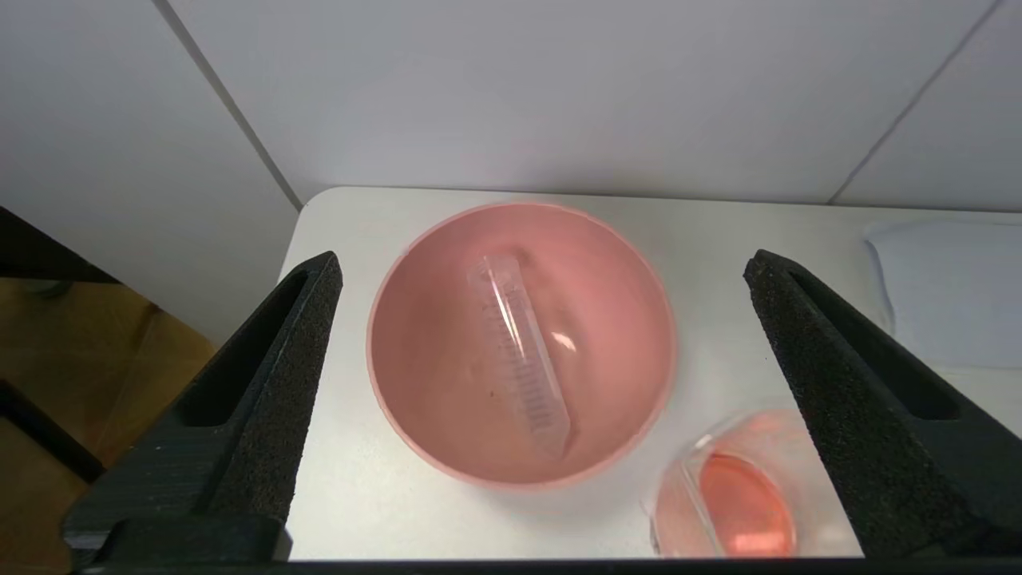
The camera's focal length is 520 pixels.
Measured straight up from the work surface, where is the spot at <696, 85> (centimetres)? Roughly 10.1 centimeters.
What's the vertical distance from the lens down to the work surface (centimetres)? Roughly 31.4 centimeters.
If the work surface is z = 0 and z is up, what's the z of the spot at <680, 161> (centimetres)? Roughly 3.6 centimeters.
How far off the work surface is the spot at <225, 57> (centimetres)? Roughly 12.2 centimeters.
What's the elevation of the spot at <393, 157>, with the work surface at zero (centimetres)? Roughly 3.7 centimeters.
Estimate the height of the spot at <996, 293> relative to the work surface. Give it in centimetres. Roughly 0.0 centimeters.
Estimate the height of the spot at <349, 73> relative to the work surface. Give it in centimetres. Roughly 11.1 centimeters.
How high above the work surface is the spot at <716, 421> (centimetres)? Roughly 0.0 centimeters.
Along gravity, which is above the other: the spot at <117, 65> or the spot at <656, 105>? The spot at <117, 65>.
